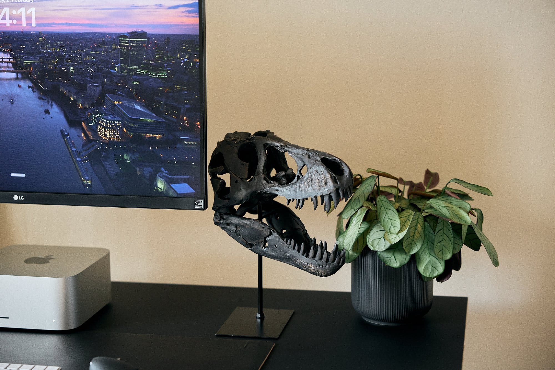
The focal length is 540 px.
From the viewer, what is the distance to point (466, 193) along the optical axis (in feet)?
3.56

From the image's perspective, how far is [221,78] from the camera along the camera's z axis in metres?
1.44

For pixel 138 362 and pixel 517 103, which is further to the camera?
pixel 517 103

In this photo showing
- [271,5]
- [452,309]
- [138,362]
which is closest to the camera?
[138,362]

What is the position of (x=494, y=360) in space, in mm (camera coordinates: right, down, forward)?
(568, 460, 1421)

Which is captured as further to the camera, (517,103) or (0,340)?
(517,103)

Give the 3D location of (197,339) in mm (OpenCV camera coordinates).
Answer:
(-149, 289, 1015)

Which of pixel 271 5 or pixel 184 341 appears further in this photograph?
pixel 271 5

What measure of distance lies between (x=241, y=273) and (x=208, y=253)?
107 mm

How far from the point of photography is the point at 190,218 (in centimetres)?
150

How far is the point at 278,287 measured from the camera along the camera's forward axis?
4.94 feet

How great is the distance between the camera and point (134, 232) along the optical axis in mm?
1546

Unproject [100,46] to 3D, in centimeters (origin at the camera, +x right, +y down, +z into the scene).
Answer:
(-34, -27, 105)

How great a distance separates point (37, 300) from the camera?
1047 mm

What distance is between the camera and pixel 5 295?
106 cm

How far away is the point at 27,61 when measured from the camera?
1.08 m

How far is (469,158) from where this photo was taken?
134 centimetres

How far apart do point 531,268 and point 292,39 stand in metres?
0.83

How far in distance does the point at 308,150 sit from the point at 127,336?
49cm

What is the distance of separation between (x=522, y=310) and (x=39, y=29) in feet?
4.26

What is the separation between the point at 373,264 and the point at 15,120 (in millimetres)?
770

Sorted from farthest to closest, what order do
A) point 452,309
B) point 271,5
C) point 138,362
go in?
point 271,5
point 452,309
point 138,362

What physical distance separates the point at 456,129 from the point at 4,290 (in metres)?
1.07
